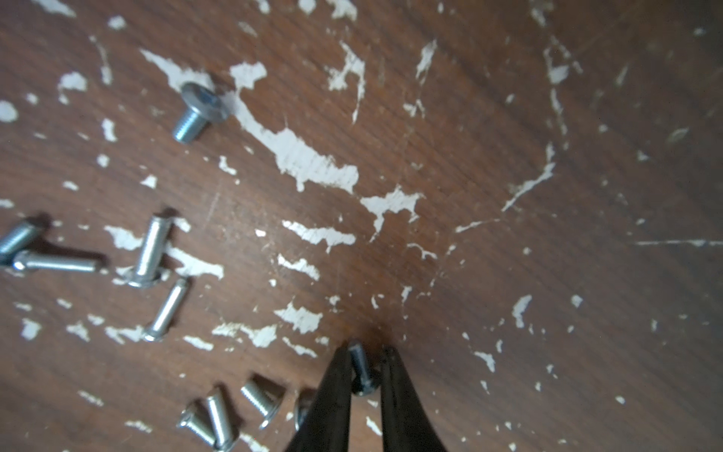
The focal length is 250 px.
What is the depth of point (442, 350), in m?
0.095
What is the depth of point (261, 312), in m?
0.092
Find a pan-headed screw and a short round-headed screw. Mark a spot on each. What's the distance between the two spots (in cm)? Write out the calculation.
Pan-headed screw: pixel (367, 380), depth ≈ 9.3 cm
Short round-headed screw: pixel (267, 403), depth ≈ 9.6 cm
Difference in the image plane ≈ 4.0 cm
Depth difference = 9.6 - 9.3 = 0.3 cm
Total distance = √(difference in the image plane² + depth difference²) = √(4.0² + 0.3²) = 4.0 cm
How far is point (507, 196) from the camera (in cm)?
7.9
